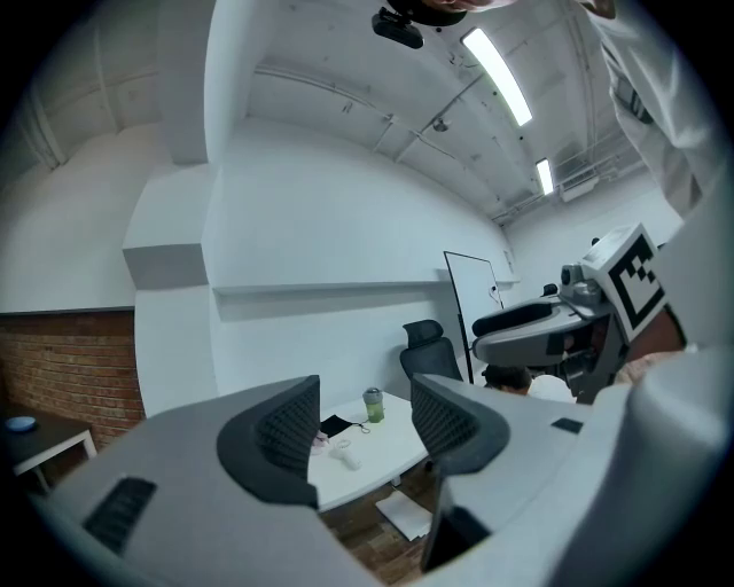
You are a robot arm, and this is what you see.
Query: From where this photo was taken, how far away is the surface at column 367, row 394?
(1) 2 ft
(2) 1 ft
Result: 1
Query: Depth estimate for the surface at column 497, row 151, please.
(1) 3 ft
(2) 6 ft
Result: 2
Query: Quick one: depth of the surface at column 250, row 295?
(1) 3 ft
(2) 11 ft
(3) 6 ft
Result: 1
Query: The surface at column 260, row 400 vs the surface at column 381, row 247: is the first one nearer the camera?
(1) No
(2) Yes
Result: 2
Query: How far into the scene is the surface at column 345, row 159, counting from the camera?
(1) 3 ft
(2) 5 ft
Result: 2
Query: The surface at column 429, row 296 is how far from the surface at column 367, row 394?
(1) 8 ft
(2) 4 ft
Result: 2
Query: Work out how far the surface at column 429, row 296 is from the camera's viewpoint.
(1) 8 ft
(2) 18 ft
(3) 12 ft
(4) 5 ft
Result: 4
